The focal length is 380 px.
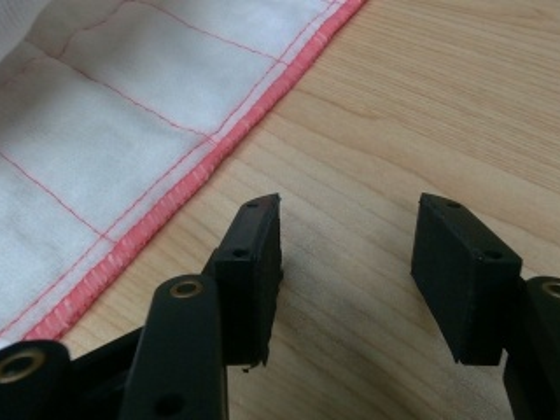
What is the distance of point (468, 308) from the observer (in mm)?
67

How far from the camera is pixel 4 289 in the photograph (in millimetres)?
115

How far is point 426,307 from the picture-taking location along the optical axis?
100 millimetres

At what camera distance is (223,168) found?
0.430 feet

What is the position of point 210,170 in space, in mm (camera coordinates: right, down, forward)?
(-23, -13, 130)

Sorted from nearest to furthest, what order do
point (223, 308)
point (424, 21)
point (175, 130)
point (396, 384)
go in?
point (223, 308), point (396, 384), point (175, 130), point (424, 21)

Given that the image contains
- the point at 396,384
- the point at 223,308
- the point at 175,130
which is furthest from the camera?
the point at 175,130

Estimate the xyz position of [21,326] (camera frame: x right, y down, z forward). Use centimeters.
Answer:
(-7.0, 3.2, 10.9)

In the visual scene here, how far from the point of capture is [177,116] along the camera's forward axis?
0.14m

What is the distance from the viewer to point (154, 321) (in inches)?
2.23

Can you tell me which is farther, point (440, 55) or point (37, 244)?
point (440, 55)

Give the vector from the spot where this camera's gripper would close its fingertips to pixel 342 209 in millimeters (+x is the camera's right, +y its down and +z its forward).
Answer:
(2, -7, 7)

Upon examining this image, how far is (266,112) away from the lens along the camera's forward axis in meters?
0.14

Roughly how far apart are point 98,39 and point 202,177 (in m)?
0.09

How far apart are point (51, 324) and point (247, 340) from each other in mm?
69

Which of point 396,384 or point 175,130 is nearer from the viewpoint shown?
point 396,384

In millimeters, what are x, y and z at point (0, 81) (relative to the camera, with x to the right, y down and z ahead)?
(-113, -52, 163)

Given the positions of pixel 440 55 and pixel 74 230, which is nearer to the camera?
pixel 74 230

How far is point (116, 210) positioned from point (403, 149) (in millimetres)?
97

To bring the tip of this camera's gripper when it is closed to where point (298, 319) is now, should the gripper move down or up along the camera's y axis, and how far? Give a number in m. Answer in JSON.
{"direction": "down", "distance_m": 0.023}

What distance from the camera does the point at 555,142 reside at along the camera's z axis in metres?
0.12

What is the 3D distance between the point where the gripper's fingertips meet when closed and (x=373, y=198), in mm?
17

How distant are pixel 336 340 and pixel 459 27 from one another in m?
0.14

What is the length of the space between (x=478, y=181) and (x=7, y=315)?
0.475 ft

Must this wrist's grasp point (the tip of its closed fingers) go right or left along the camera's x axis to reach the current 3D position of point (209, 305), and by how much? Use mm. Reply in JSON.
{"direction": "left", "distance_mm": 29}

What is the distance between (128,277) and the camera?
11.4 centimetres
